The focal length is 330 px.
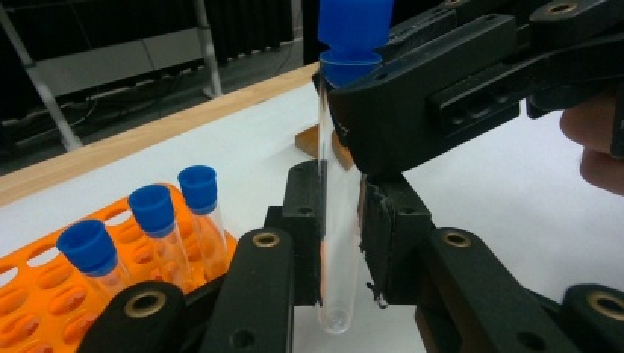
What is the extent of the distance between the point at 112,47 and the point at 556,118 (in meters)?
1.65

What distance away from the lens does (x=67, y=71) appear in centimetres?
137.9

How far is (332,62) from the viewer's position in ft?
0.21

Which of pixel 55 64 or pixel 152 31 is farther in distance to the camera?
pixel 152 31

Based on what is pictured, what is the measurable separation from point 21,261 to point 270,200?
0.18 metres

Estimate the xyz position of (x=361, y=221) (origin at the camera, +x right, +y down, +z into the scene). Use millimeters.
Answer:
(13, 12, 88)

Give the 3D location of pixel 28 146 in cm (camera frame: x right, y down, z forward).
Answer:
(-135.1, -14.4, 153.7)

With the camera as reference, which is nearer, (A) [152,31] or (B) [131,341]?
(B) [131,341]

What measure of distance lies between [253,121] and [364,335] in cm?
29.7

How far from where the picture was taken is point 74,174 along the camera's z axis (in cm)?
37.2

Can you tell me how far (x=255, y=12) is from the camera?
92.25 inches

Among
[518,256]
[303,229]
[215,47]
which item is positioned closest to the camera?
[303,229]

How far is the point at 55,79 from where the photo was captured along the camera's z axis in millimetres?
1359

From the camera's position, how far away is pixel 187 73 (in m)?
2.18

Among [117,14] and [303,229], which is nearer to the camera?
[303,229]

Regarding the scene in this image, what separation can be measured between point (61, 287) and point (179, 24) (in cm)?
212.8

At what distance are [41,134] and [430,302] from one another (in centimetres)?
208.7

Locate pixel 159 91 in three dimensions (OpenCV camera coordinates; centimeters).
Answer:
(-92.0, -51.3, 197.0)

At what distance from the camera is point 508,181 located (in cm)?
32.8

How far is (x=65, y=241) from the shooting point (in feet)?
0.40

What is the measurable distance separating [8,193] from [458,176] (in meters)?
0.47

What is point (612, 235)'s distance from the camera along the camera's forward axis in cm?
27.3

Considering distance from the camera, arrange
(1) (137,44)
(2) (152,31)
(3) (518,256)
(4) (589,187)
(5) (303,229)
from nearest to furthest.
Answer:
(5) (303,229) → (3) (518,256) → (4) (589,187) → (1) (137,44) → (2) (152,31)
